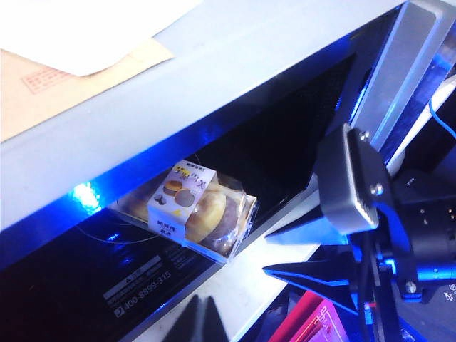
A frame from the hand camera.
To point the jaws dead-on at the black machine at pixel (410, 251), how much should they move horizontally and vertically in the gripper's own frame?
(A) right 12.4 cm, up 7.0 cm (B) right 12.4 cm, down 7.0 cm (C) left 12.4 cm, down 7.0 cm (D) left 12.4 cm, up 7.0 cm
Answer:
(B) right 12.4 cm, down 7.0 cm
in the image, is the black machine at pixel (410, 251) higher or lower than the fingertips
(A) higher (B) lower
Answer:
(A) higher
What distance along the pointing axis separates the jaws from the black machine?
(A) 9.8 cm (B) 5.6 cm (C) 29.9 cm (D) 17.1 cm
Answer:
(A) 9.8 cm
